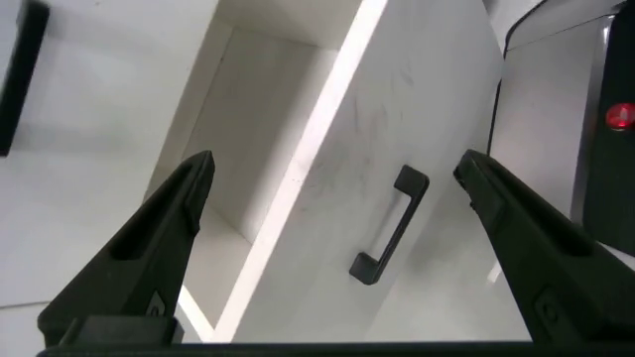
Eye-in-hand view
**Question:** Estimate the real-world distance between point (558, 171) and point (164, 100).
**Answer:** 40.2 centimetres.

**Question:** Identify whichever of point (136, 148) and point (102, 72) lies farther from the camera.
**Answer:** Point (136, 148).

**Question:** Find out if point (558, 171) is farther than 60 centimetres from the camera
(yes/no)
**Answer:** No.

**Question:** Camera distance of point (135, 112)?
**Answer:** 24.3 centimetres.

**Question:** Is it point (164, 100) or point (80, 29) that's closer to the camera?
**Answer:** Point (80, 29).

